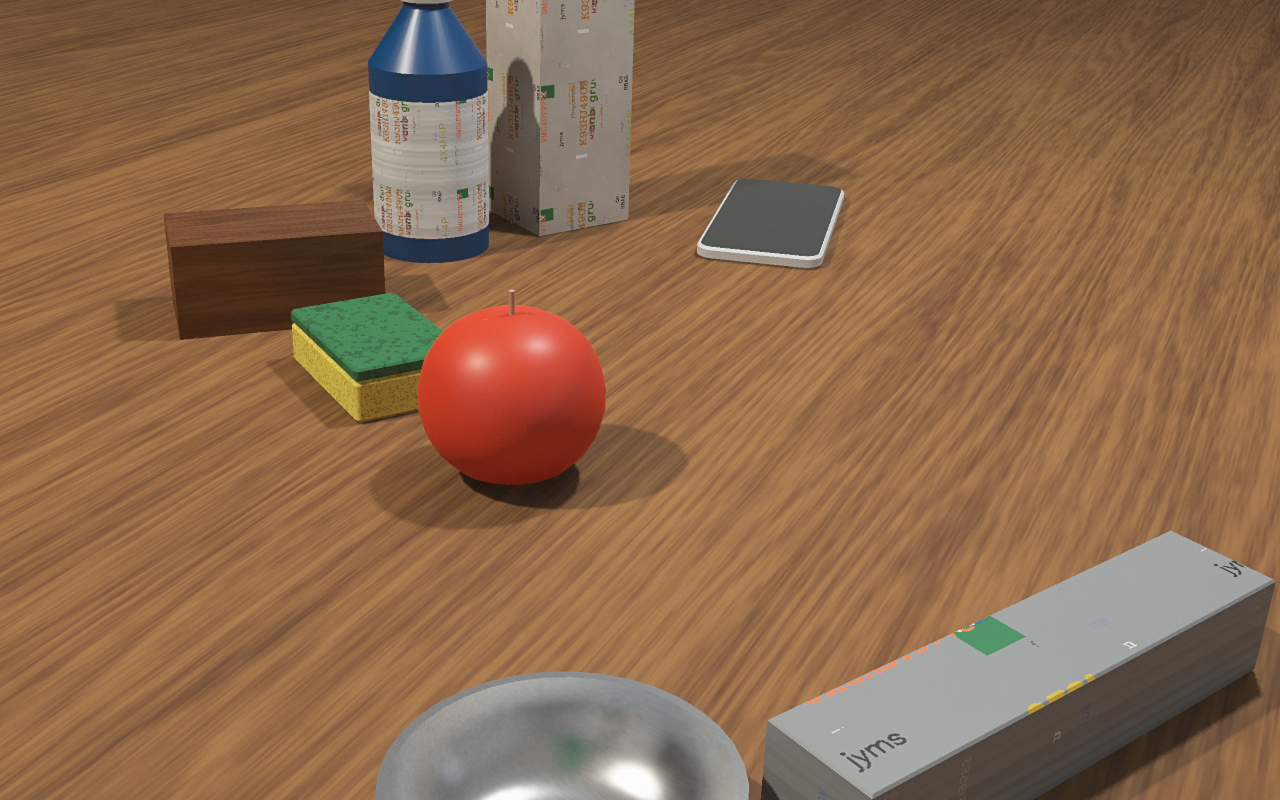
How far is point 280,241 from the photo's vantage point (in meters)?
0.749

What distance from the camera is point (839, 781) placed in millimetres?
400

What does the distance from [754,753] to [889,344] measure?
35.6 centimetres

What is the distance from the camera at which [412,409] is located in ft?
2.231

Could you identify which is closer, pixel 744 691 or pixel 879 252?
pixel 744 691

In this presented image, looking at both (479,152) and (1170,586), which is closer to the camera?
(1170,586)

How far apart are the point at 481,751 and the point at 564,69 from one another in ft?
1.776

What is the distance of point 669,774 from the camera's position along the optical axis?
1.420ft

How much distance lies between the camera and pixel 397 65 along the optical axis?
32.56 inches

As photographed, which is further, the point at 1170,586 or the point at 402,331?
the point at 402,331

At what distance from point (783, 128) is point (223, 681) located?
809 mm

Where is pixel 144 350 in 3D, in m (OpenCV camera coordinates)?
(-0.247, -0.025, 0.738)

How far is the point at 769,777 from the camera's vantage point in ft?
1.395

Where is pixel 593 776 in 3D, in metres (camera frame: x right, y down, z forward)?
(-0.014, 0.112, 0.440)

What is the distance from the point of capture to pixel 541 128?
2.926 ft

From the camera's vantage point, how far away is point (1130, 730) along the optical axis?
18.52 inches

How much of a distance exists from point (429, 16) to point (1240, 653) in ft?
1.801

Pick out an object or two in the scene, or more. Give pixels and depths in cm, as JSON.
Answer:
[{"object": "block", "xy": [269, 264], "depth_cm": 75.2}, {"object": "phone", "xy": [773, 224], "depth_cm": 93.2}]
